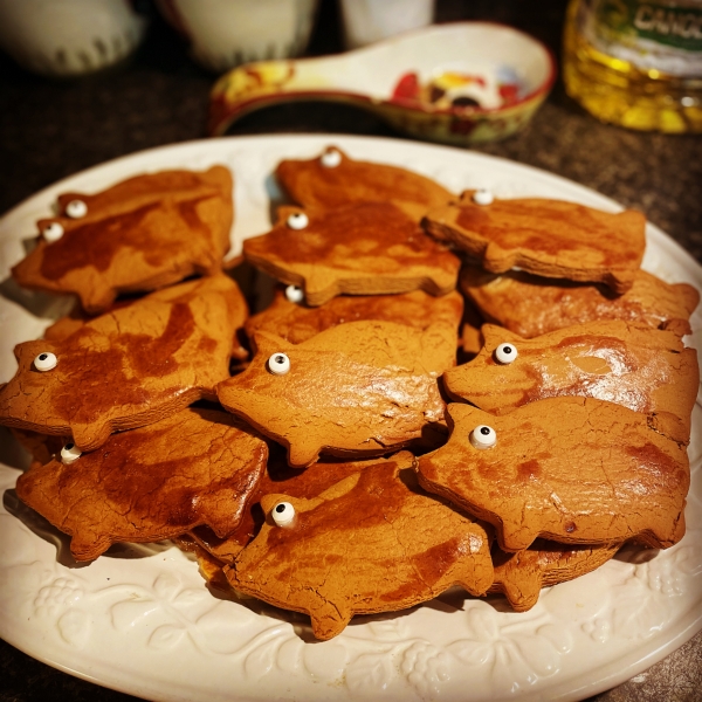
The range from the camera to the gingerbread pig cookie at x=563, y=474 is 0.36 m.
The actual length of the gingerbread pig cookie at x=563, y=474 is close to 0.10 m.
